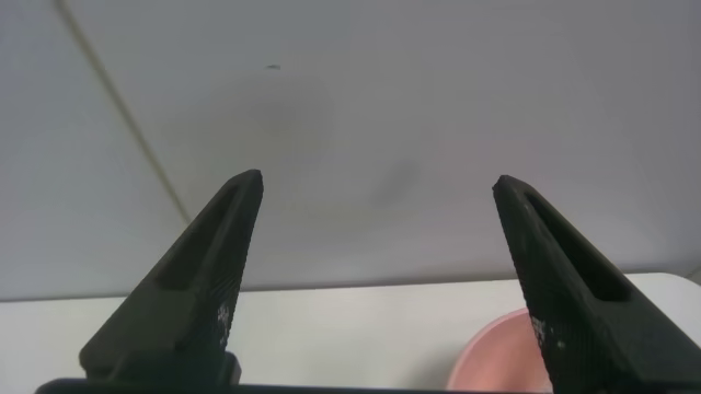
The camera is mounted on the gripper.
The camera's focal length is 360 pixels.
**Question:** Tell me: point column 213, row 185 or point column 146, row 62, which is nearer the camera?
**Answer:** point column 146, row 62

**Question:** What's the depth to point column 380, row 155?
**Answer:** ~19.6 centimetres

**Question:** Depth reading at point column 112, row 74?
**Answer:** ~15.6 centimetres

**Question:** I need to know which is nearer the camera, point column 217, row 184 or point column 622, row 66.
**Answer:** point column 622, row 66

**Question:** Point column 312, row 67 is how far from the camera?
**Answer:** ~15.6 centimetres

